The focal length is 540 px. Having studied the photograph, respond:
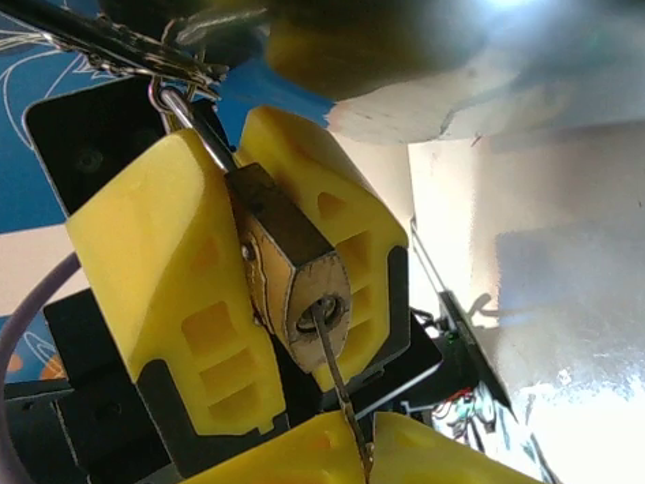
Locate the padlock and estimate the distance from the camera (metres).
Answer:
(291,276), 0.079 metres

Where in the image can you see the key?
(336, 375)

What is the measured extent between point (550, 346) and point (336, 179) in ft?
0.755

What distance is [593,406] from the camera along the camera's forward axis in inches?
9.15

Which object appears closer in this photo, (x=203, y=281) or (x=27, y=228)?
(x=203, y=281)

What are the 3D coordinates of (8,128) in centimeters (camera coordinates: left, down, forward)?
(37.8, -13.7, 66.6)

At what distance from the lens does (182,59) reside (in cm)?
12.4

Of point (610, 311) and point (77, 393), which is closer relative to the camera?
point (77, 393)

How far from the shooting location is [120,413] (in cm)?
13.7

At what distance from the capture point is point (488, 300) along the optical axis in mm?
394

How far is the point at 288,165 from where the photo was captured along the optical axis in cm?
8.9

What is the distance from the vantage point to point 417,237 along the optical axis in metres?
0.732

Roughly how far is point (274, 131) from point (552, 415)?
0.267 metres

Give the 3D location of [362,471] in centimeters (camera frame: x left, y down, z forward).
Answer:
(-0.5, 3.0, 6.9)

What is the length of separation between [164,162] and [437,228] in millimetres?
510

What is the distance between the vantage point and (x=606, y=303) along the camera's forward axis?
0.206 m

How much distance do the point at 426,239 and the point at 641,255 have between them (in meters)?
0.495

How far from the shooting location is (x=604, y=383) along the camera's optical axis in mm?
219

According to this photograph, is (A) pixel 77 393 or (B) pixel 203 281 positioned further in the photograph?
(A) pixel 77 393
